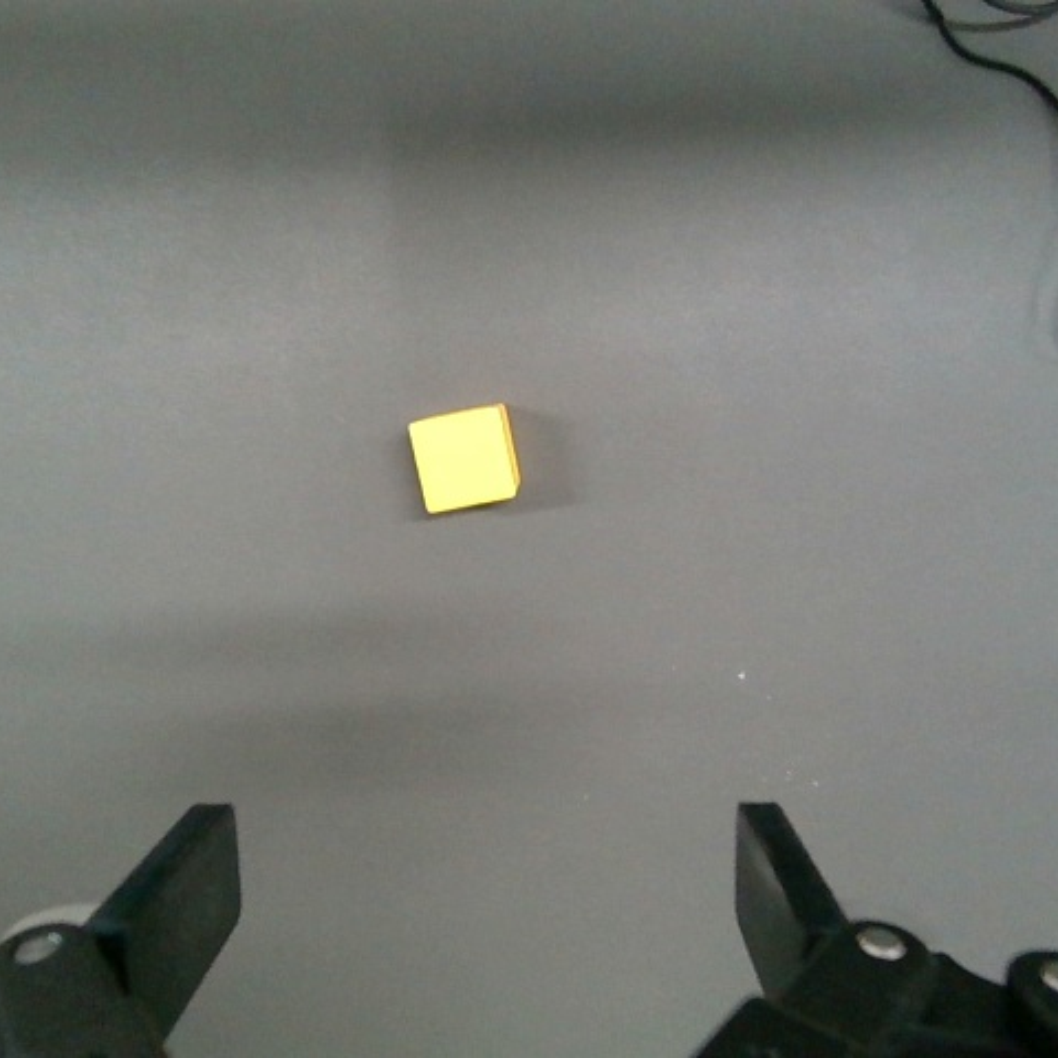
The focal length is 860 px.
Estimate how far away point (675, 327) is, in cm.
49.5
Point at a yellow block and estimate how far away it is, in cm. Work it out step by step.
Location: (463, 450)
Opposite edges: (417, 468), (512, 449)
Size in pixels = √((512 - 417)² + (468 - 449)²) = 97 px
Physical size ≈ 5.2 cm
Depth = focal length · physical size / size in pixels = 860 · 5.2 / 97 = 46.1 cm
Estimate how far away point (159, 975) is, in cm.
12.1
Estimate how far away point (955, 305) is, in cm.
48.7
